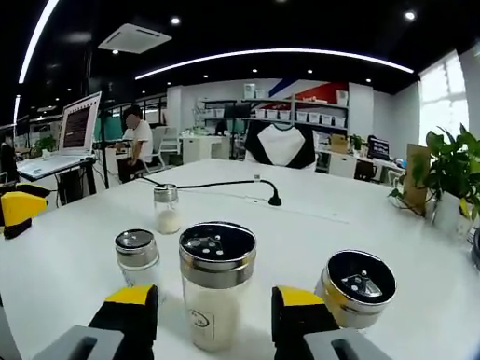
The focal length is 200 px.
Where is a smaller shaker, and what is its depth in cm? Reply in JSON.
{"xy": [138, 257], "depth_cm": 17.2}
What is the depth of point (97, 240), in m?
0.327
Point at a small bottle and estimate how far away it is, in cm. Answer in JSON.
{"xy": [165, 194], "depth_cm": 33.8}
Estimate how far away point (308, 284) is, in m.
0.233
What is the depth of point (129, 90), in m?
1.804
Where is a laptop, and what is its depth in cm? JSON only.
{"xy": [80, 115], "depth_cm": 60.8}
